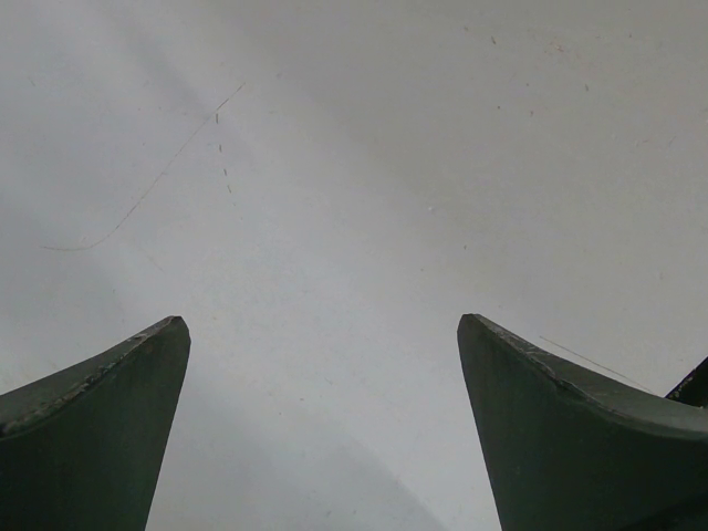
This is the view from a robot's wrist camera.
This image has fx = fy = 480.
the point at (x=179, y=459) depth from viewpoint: 11.2in
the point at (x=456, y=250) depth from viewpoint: 11.3in
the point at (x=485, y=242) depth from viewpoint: 11.3in
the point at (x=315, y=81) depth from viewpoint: 11.6in
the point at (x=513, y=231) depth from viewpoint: 11.3in
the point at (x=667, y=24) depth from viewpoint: 11.5in
